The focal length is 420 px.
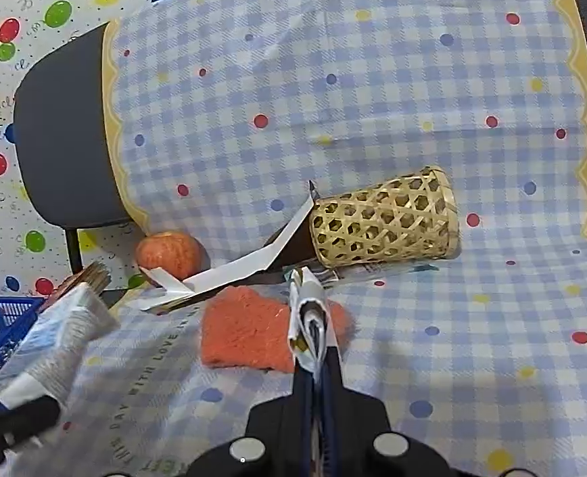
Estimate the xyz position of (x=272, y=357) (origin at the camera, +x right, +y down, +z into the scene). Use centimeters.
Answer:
(-1.5, 8.4, 28.5)

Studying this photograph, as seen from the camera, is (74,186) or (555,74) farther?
(74,186)

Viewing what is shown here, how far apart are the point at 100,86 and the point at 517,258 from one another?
0.54 m

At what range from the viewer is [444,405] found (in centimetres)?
23.7

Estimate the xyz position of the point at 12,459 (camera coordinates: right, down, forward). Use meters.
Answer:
(-0.239, 0.178, 0.254)

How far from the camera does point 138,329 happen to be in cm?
40.9

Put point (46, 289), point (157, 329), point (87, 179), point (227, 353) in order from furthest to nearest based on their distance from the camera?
point (46, 289), point (87, 179), point (157, 329), point (227, 353)

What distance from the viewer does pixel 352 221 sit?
0.38 metres

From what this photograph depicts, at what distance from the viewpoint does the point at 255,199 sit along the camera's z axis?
475mm

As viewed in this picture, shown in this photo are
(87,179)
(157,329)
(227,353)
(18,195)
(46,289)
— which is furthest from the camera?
(46,289)

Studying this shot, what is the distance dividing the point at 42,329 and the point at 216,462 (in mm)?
208

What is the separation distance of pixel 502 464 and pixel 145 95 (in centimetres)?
50.4

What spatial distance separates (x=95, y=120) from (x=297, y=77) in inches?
10.60

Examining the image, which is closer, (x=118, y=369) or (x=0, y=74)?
(x=118, y=369)

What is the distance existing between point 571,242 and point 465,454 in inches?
11.87

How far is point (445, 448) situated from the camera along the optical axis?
206mm

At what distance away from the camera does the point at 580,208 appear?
0.40 m

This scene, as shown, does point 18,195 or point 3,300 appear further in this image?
point 18,195

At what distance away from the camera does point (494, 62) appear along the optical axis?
1.241 feet

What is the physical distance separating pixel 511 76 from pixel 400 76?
0.12 m

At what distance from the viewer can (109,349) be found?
0.38 metres

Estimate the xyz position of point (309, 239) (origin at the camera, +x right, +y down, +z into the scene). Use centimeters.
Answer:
(1.6, 0.1, 42.0)

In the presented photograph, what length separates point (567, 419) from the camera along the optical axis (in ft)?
0.65
